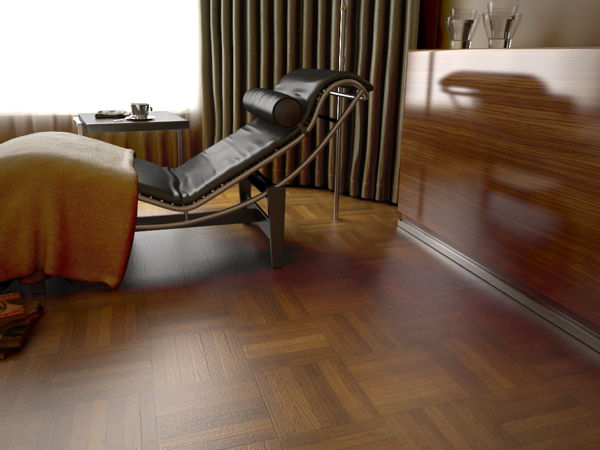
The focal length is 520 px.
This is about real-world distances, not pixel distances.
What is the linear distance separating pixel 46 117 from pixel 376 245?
2374mm

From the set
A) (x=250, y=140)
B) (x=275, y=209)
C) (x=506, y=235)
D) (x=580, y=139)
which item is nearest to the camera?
(x=580, y=139)

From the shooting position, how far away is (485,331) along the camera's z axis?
5.63 ft

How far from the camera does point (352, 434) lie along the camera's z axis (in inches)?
49.4

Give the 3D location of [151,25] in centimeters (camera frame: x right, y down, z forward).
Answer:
(-100, -135, 341)

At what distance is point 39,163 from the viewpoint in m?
1.79

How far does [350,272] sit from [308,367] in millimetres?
701

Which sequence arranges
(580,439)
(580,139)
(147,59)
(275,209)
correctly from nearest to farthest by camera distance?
1. (580,439)
2. (580,139)
3. (275,209)
4. (147,59)

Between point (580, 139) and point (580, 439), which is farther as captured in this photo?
point (580, 139)

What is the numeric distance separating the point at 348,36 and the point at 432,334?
196 cm

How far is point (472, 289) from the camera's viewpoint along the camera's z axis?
6.60 feet

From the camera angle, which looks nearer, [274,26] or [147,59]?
[274,26]

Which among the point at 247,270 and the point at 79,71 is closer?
the point at 247,270

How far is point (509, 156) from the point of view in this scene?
1860 millimetres

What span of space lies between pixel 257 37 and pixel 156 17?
730 millimetres

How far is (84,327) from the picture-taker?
169 cm

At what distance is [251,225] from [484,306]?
1259 mm

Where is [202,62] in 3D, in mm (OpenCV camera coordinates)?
(-667, -1113, 3485)

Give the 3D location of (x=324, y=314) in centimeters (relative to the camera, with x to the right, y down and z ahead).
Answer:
(8, 30, 180)

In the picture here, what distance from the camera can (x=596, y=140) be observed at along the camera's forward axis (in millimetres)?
1508

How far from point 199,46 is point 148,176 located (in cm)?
178

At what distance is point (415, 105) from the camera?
2.43 metres

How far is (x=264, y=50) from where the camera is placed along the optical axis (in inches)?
127
